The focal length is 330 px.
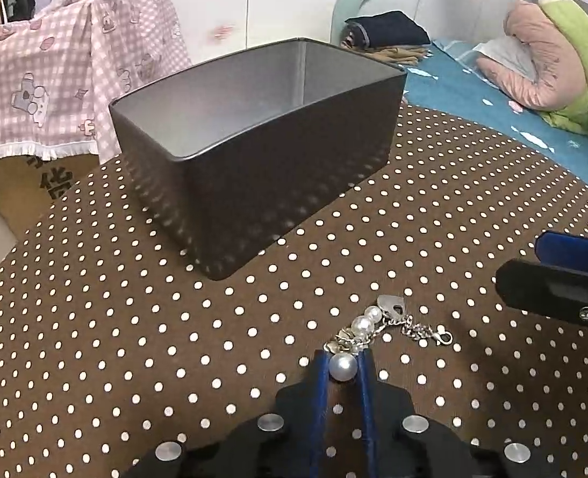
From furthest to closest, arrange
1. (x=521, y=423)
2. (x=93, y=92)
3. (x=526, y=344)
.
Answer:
1. (x=93, y=92)
2. (x=526, y=344)
3. (x=521, y=423)

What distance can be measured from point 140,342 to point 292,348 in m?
0.07

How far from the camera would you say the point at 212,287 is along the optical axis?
0.503 ft

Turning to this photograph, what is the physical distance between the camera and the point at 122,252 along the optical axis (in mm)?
169

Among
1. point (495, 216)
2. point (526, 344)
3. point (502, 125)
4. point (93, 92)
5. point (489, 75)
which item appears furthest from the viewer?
point (489, 75)

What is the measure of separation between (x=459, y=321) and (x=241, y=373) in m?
0.10

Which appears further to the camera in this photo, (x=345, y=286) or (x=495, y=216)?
(x=495, y=216)

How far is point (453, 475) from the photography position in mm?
50

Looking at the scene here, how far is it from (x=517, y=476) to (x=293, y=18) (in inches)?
61.32

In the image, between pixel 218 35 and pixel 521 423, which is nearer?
pixel 521 423

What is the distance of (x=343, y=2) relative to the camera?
1184 mm

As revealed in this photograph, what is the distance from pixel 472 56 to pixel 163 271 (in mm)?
1636

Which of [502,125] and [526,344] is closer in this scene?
[526,344]

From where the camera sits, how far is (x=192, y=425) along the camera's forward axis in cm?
11.0

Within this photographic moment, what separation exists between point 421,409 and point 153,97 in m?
0.20

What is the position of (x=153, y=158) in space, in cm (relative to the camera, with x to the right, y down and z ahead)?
(-5.7, -3.3, 12.4)

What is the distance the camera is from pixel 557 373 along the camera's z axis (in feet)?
0.37

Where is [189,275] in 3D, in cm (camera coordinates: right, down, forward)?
(-5.1, 1.7, 15.8)

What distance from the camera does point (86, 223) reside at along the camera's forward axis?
186 millimetres

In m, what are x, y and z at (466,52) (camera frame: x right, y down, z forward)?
(0.780, -0.938, 1.268)

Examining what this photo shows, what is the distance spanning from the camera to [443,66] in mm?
1228

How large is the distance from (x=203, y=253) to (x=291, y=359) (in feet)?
0.19

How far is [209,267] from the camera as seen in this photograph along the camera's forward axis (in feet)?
0.49
